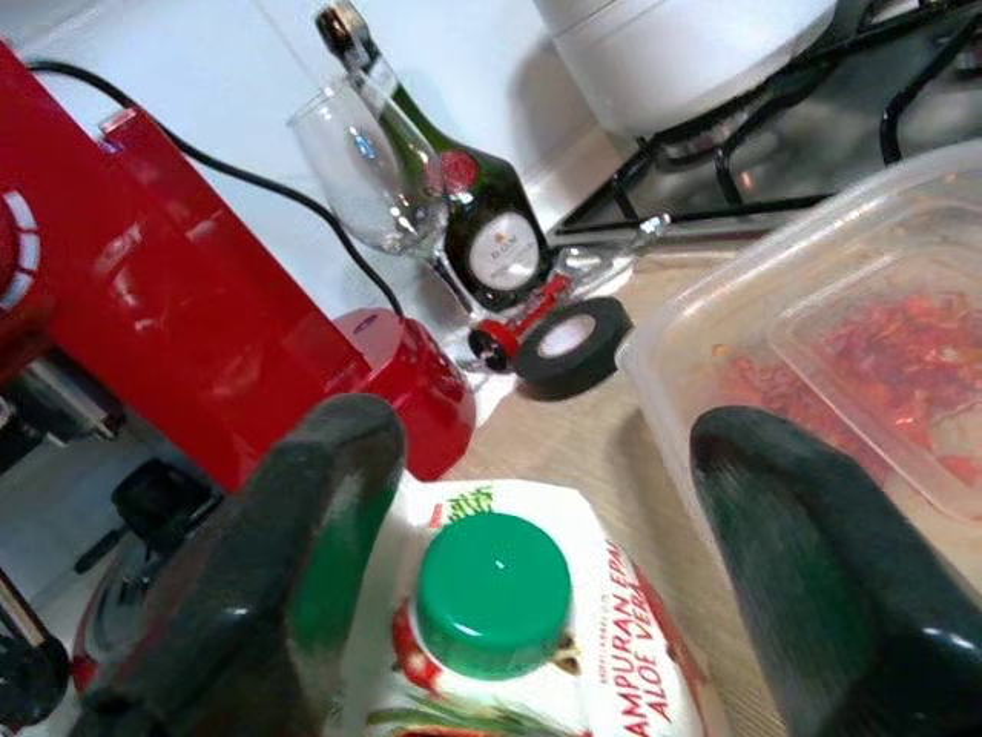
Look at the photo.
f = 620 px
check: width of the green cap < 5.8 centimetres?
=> yes
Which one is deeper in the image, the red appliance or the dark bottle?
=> the dark bottle
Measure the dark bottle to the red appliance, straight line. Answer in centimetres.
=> 22.9 centimetres
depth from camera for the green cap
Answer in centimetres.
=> 10.0 centimetres
